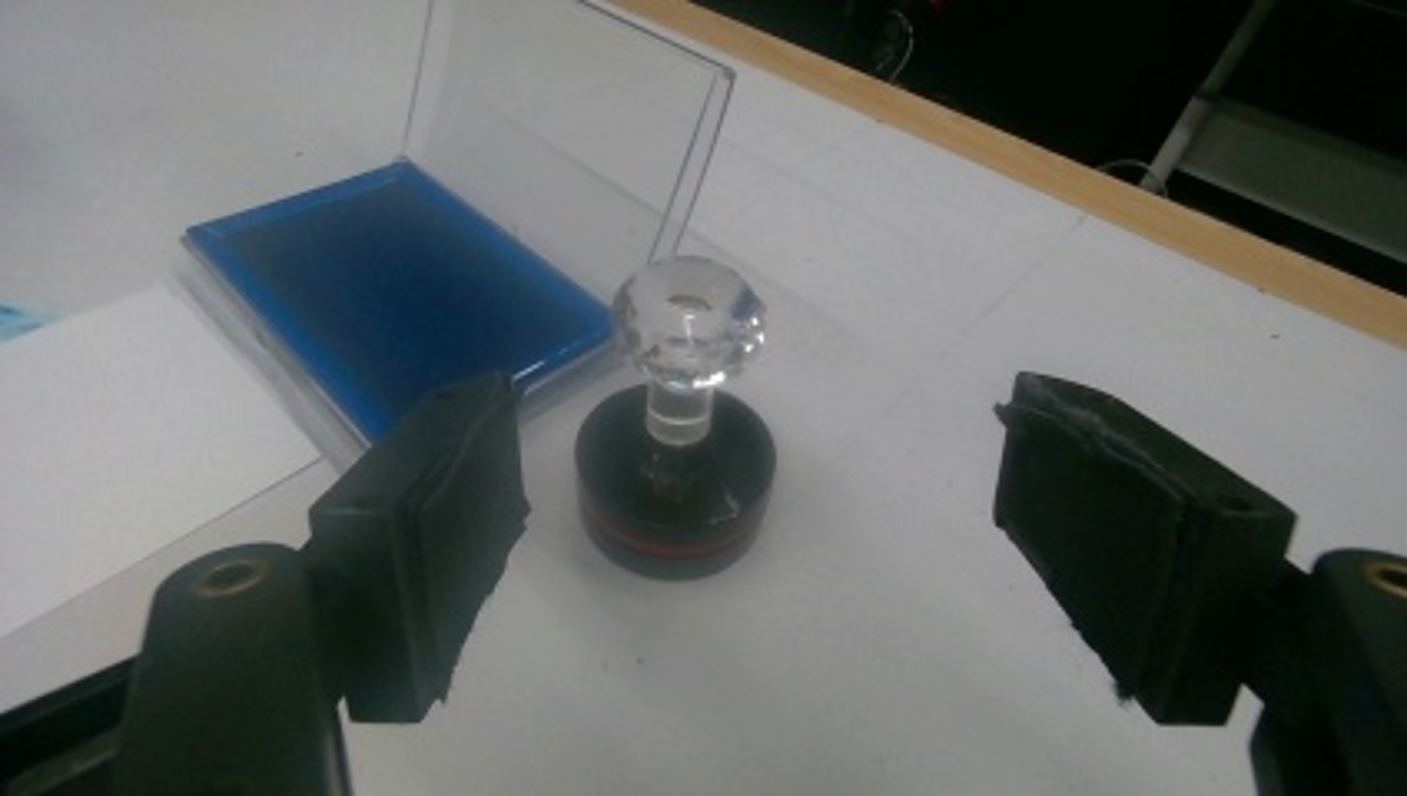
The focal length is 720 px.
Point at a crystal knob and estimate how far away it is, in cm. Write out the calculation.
Pixel: (691, 313)
Endpoints: (638, 364), (765, 324)
Size in pixels = sqrt((765 - 638)^2 + (364 - 324)^2) = 133 px
Physical size: about 3.0 cm
Depth = focal length * physical size / size in pixels = 720 * 3.0 / 133 = 16.2 cm
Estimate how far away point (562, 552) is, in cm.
19.1
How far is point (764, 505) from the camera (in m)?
0.188
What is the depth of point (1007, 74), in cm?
170.7
